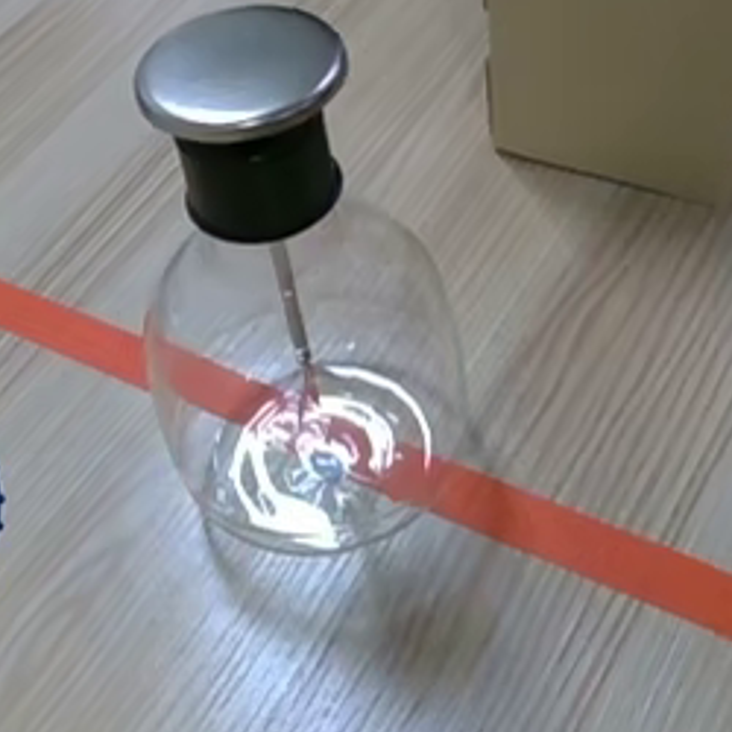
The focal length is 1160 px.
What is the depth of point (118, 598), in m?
0.365
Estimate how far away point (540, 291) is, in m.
0.415
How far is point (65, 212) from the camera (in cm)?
48.1
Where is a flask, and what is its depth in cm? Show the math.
Location: (303, 361)
Edge pixels: (147, 320), (417, 240)
Size in pixels = √((417 − 147)² + (320 − 240)²) = 282 px
Real size ≈ 7.9 cm
Depth = focal length × real size / size in pixels = 1160 × 7.9 / 282 = 32.5 cm
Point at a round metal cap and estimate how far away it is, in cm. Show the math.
Location: (244, 71)
Edge pixels: (138, 100), (345, 48)
Size in pixels = √((345 − 138)² + (100 − 48)²) = 213 px
Real size ≈ 4.8 cm
Depth = focal length × real size / size in pixels = 1160 × 4.8 / 213 = 26.1 cm
